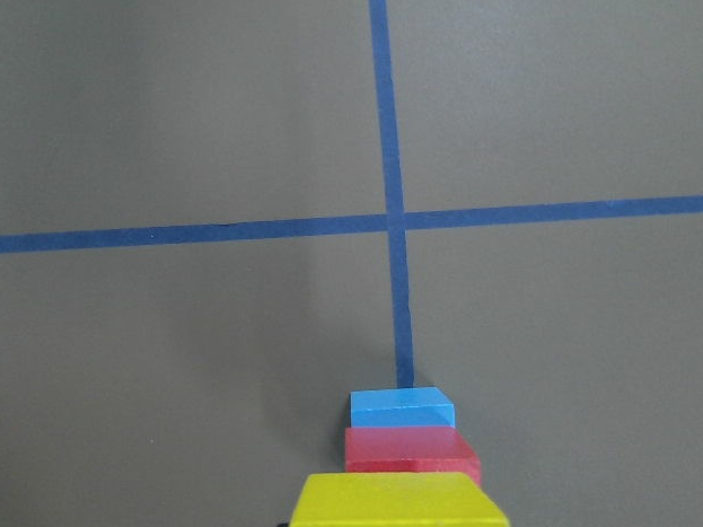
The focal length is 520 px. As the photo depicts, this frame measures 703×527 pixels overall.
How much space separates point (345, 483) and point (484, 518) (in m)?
0.043

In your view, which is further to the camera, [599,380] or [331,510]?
[599,380]

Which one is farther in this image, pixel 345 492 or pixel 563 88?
pixel 563 88

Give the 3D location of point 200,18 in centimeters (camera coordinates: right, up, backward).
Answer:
(-8.6, 14.0, -30.0)

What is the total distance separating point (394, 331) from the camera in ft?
0.954

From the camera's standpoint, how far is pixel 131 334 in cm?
28.9

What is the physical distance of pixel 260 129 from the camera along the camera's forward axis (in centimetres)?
29.7

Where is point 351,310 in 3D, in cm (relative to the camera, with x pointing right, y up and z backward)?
(0.0, -2.6, -29.1)

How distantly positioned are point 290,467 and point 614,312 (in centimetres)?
20.0

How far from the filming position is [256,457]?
0.938ft

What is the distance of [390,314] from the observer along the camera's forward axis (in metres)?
0.291

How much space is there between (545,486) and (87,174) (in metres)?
0.308

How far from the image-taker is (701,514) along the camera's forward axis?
286 millimetres

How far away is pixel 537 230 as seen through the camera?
295 mm

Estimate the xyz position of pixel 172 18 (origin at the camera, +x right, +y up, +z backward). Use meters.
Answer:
(-0.102, 0.140, -0.300)

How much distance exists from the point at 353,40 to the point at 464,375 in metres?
0.200

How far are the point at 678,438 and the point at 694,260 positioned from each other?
10.0 centimetres

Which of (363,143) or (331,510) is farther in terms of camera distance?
(363,143)

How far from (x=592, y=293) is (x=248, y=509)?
0.736 ft

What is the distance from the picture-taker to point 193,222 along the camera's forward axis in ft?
0.962

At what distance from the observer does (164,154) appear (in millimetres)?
295
